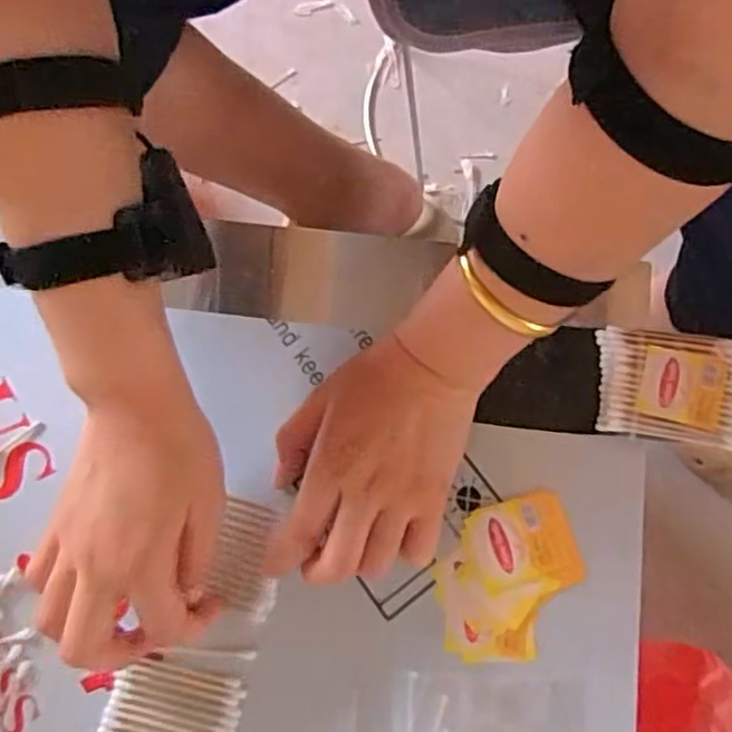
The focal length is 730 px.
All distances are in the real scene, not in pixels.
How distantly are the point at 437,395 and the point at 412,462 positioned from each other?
38 mm

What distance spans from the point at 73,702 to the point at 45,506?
4.22 inches

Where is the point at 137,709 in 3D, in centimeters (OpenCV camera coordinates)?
(-12.2, 18.1, 42.3)

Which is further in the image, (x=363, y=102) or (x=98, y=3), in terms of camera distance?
(x=363, y=102)

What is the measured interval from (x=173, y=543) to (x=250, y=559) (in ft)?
0.215

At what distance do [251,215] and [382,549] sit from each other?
12.73 inches

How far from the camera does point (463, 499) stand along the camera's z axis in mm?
423

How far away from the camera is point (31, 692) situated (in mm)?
433

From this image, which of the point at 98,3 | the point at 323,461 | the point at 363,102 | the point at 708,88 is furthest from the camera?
the point at 363,102

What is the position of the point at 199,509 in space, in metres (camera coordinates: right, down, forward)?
(-0.082, 0.068, 0.378)

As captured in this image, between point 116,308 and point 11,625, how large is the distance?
21.2 centimetres

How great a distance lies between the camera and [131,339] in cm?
35.1

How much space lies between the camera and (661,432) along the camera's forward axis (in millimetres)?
406

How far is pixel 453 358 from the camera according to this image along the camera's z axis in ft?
1.304

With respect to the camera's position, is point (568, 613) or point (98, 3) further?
point (568, 613)

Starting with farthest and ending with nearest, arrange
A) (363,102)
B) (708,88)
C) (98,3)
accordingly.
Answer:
(363,102) > (98,3) > (708,88)

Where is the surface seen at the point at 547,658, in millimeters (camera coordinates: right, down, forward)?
(97, 151, 404)

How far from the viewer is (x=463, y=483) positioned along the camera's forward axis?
424 millimetres

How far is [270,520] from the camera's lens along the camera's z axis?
0.431 meters

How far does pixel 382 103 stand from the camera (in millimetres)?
969

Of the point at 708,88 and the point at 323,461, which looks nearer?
the point at 708,88

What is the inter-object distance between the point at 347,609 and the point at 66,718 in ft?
0.533

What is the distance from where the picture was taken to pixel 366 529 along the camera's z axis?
1.261 ft
